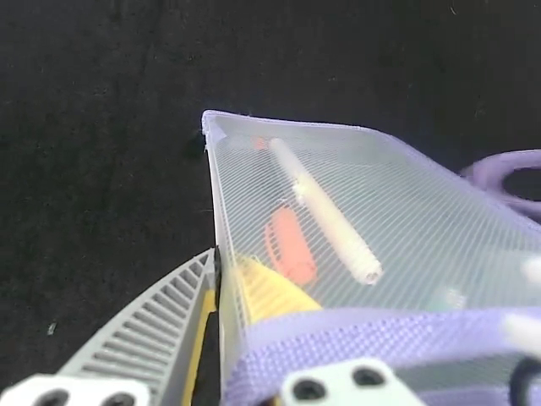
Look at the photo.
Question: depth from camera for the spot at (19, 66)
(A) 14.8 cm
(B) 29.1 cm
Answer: B

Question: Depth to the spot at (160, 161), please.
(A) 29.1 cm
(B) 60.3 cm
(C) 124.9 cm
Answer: A

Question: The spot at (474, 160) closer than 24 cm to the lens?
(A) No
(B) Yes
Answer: A

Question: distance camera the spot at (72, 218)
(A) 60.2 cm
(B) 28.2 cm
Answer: B

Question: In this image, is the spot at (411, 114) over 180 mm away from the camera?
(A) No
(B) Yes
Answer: B

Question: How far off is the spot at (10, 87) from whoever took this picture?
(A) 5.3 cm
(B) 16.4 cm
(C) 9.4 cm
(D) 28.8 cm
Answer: D

